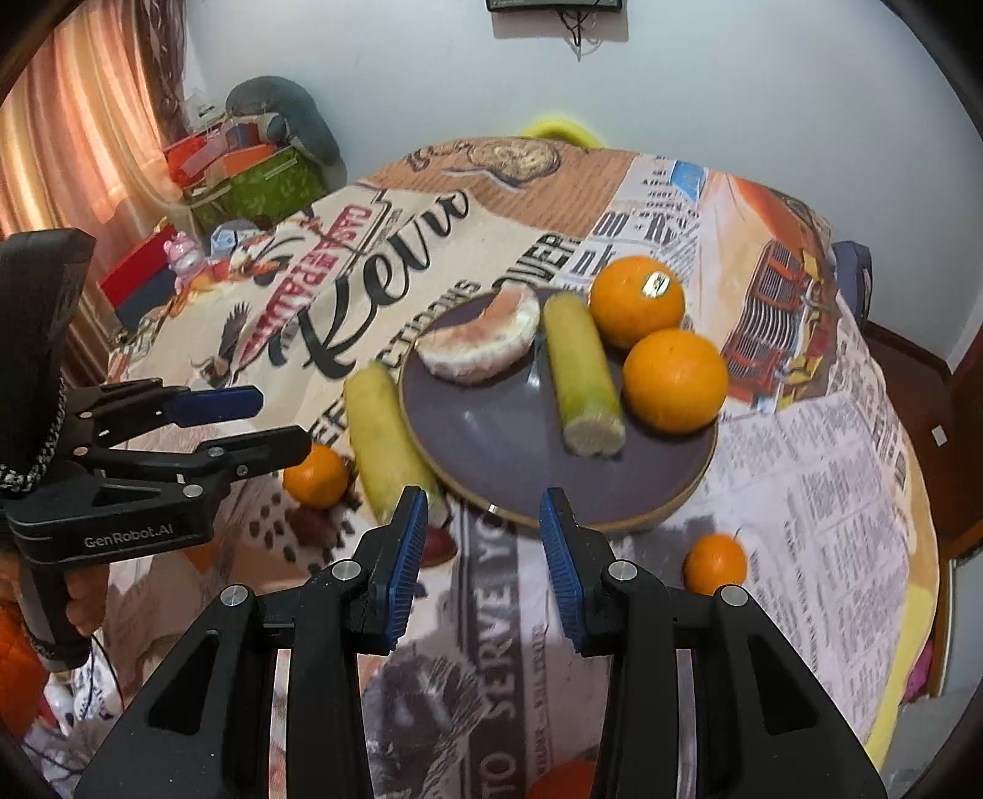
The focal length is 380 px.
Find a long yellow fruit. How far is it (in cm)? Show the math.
Pixel: (386, 443)
Edge pixels: (354, 457), (410, 433)
Span in the image = √((410 - 354)² + (457 - 433)²) = 61 px
True span ≈ 3.3 cm
Depth = focal length × true span / span in the image = 380 × 3.3 / 61 = 20.6 cm
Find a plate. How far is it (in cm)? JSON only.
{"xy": [491, 423], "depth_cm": 22.1}
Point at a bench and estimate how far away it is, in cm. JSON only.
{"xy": [258, 320], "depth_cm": 30.7}
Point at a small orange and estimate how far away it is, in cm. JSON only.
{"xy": [714, 565], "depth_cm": 14.1}
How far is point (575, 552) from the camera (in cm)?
8.5
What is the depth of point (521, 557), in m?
0.173
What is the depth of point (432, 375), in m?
0.229
